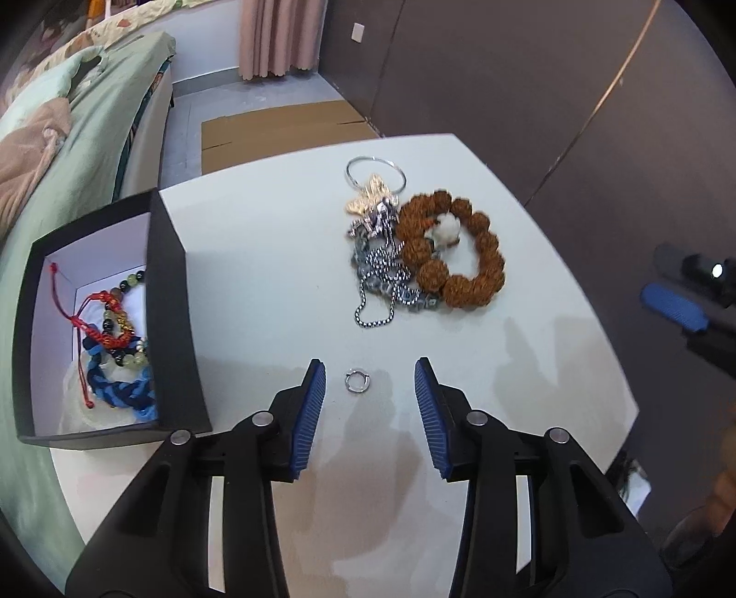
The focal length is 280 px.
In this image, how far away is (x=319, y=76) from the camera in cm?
126.5

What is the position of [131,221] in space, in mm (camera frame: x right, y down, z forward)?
(-132, -41, 112)

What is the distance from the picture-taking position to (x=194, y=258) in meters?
0.159

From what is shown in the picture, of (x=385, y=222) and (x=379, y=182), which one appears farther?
(x=379, y=182)

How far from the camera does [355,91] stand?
3.434 feet

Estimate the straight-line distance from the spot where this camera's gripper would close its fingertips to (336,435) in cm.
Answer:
4.1

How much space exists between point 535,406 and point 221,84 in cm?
180.8

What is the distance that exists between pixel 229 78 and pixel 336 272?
65.31 inches

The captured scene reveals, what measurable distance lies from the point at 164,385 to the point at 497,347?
187 mm

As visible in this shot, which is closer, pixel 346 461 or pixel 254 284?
pixel 346 461

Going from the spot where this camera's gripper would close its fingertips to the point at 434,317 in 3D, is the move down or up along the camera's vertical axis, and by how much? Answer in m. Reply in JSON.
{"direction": "up", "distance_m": 0.021}

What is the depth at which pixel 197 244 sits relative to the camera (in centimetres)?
16.4

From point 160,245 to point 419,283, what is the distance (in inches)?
5.78

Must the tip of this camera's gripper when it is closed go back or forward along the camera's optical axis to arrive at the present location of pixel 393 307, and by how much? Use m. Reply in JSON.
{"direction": "forward", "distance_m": 0.042}

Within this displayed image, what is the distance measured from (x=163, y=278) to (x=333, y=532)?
0.152m

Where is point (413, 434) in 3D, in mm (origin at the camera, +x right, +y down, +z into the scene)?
(24, 76, 140)

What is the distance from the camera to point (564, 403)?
163mm

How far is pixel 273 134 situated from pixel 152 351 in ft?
3.568

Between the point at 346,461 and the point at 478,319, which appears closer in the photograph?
the point at 346,461

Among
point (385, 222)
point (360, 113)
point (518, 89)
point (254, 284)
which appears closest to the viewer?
point (254, 284)

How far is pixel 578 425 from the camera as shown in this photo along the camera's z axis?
0.513ft

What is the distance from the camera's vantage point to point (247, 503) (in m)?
0.042

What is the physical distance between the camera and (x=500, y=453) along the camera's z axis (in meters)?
0.057

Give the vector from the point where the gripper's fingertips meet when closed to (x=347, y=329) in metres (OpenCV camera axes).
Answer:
(-0.012, -0.015, 0.030)

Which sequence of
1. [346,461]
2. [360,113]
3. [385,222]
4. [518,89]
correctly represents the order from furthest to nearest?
1. [360,113]
2. [518,89]
3. [385,222]
4. [346,461]

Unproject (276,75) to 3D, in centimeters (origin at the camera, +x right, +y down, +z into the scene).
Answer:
(-49.2, -116.6, 110.4)

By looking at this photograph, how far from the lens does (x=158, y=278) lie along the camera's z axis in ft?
0.332
